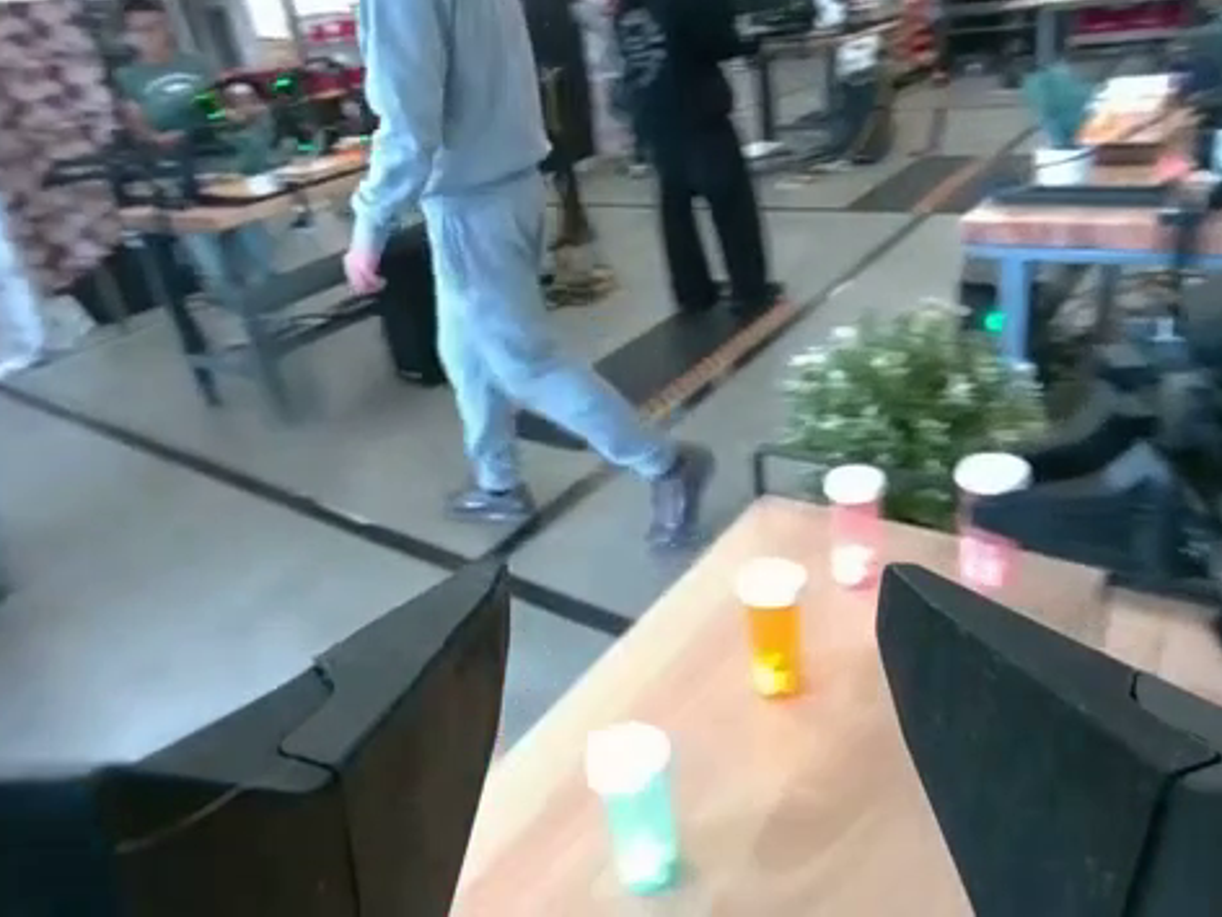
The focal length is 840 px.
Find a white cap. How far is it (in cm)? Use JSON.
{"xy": [987, 475], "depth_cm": 42.3}
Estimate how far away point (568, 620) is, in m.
1.995
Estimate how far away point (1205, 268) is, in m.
1.367
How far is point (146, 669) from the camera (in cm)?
202.2
